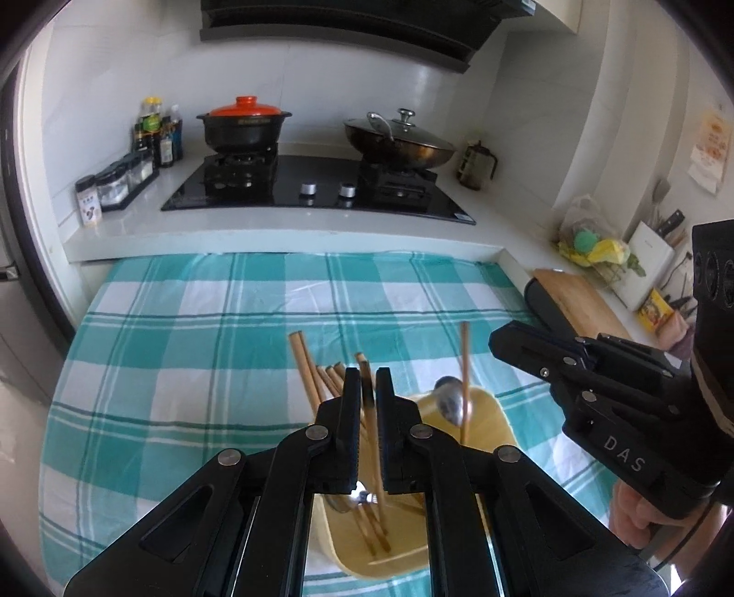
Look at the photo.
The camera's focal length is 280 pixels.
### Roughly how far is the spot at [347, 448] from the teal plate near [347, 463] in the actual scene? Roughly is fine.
I can't answer that: there isn't a teal plate in the photo.

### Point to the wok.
[399, 139]

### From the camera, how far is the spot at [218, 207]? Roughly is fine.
about 50 cm

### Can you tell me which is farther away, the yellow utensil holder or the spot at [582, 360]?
the yellow utensil holder

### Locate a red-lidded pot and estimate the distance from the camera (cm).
[245, 123], 51 cm

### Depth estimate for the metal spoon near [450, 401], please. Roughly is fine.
about 21 cm

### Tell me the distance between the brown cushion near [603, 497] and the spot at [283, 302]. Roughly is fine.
This image doesn't seem to have a brown cushion in it.

